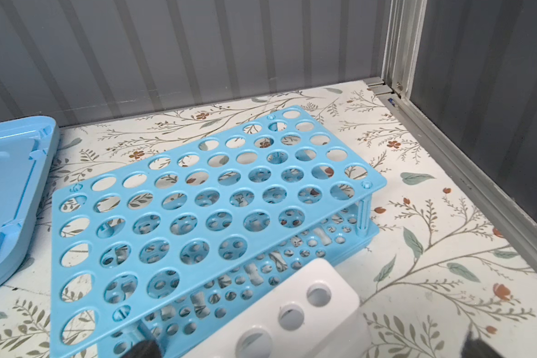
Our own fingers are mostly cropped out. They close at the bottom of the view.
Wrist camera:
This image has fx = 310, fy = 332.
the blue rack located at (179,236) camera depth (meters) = 0.185
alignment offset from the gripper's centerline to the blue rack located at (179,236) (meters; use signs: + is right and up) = -0.077, -0.024
